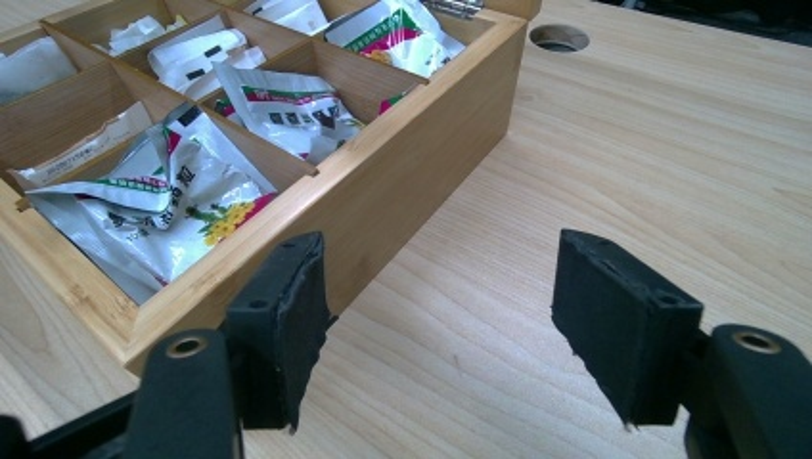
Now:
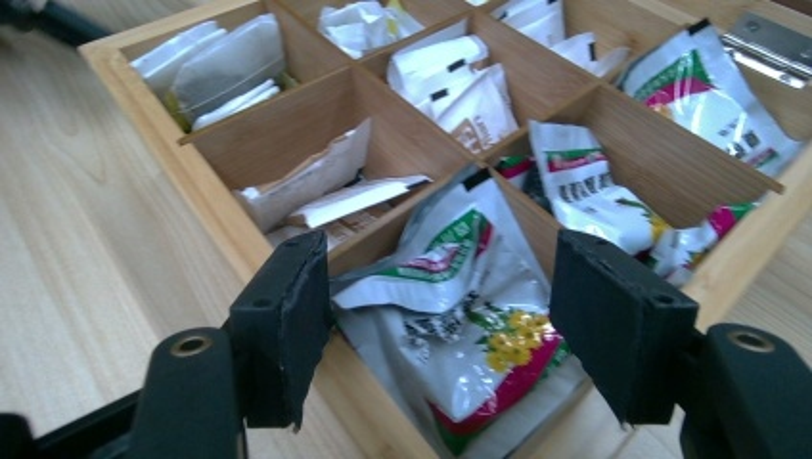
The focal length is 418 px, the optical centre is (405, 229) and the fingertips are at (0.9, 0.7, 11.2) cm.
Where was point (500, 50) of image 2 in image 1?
[254, 36]
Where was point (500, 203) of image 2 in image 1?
[214, 130]
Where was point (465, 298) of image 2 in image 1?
[173, 196]
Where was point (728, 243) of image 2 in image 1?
[376, 121]
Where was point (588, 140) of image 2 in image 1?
[319, 85]
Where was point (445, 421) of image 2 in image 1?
[159, 283]
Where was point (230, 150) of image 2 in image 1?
[3, 140]
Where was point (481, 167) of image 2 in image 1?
[192, 105]
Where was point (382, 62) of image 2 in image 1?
[143, 57]
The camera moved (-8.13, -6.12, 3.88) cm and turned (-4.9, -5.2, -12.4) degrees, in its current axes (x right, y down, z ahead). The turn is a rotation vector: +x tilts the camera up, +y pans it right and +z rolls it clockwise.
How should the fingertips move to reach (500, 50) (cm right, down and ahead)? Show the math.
Match in image 1: (254, 36)
Lens distortion: small
Without the rotation = (254, 36) rotated by (4.9, 5.2, 12.4) degrees = (339, -29)
Disparity in x = 339 - 500 = -161 px
Pixels from centre = 339 - 405 = -66 px
Depth = (focal length · move right - pixels from centre · move ahead) / disparity = (418 · (-8.13) - (-66) · 3.88) / (-161) = (-3398.34 - (-256.08)) / (-161) = -3142.26 / (-161) = 19.5 cm
Right of the camera = (x - centre x) · depth / focal length = (500 - 405) · 19.5 / 418 = 4.4 cm
Down from the camera = (y - centre y) · depth / focal length = (50 - 229) · 19.5 / 418 = -8.4 cm
Offset = (right, down, depth) - fingertips = (4.4, -8.4, 19.5) - (0.9, 0.7, 11.2) = (3.5, -9.1, 8.3) cm
Between the fingers? no
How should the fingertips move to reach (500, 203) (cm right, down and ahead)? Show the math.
Match in image 1: (214, 130)
Lens distortion: small
Without the rotation = (214, 130) rotated by (4.9, 5.2, 12.4) degrees = (282, 61)
Disparity in x = 282 - 500 = -218 px
Pixels from centre = 282 - 405 = -123 px
Depth = (focal length · move right - pixels from centre · move ahead) / disparity = (418 · (-8.13) - (-123) · 3.88) / (-218) = (-3398.34 - (-477.24)) / (-218) = -2921.1 / (-218) = 13.4 cm
Right of the camera = (x - centre x) · depth / focal length = (500 - 405) · 13.4 / 418 = 3.0 cm
Down from the camera = (y - centre y) · depth / focal length = (203 - 229) · 13.4 / 418 = -0.8 cm
Offset = (right, down, depth) - fingertips = (3.0, -0.8, 13.4) - (0.9, 0.7, 11.2) = (2.1, -1.5, 2.2) cm
Between the fingers? no
